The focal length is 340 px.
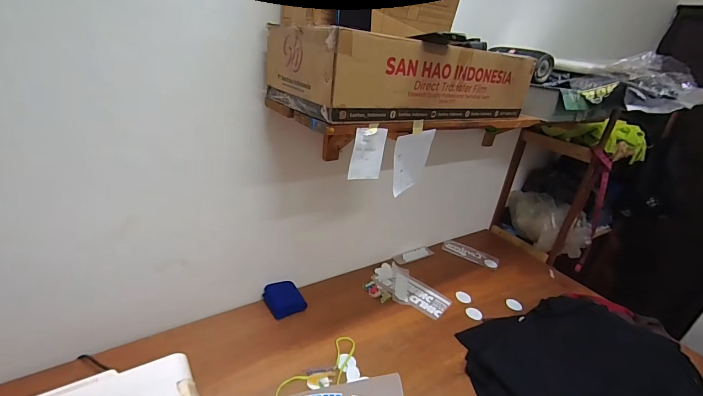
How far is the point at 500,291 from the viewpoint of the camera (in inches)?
52.37

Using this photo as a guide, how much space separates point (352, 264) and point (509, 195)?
0.976 meters

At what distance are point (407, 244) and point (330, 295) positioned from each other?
0.455 metres

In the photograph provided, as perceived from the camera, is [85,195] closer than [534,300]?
Yes

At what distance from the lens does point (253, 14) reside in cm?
76.2

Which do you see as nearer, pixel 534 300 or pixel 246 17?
pixel 246 17

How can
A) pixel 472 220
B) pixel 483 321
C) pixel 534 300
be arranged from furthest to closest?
pixel 472 220
pixel 534 300
pixel 483 321

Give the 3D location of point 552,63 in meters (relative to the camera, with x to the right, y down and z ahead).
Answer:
(0.609, -0.409, 1.025)

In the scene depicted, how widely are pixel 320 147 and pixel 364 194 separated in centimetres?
28.9

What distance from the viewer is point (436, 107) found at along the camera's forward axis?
0.742m

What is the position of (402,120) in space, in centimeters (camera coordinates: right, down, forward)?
(10.6, -16.1, 70.1)

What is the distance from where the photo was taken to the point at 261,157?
37.23 inches

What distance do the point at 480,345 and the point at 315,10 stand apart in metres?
0.952

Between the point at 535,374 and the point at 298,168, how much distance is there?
0.853m

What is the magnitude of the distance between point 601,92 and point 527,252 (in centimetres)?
89.5

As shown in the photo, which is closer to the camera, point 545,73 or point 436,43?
point 436,43

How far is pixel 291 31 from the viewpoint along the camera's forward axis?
2.148ft

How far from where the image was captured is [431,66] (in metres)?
0.684

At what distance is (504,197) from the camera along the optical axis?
5.716 ft

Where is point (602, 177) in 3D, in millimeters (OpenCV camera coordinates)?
(1017, -84, 1370)

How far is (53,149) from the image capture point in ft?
2.157

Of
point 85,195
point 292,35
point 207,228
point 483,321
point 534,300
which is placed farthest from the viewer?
point 534,300

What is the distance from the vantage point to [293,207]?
3.459 feet
